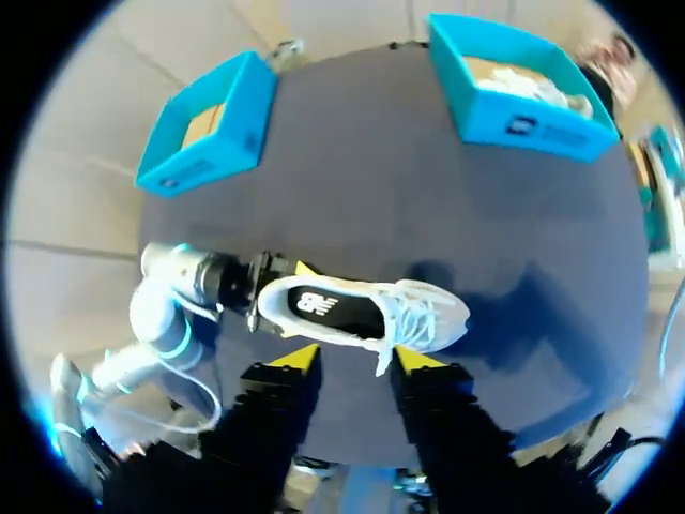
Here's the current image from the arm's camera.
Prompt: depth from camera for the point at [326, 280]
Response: Maybe 11.2 in.

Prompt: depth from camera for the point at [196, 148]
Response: Maybe 11.8 in.

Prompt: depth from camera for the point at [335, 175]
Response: Maybe 15.0 in.

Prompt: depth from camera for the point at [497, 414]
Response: Maybe 11.6 in.

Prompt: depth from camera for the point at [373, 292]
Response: Maybe 10.2 in.

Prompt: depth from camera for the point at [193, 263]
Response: Maybe 12.0 in.

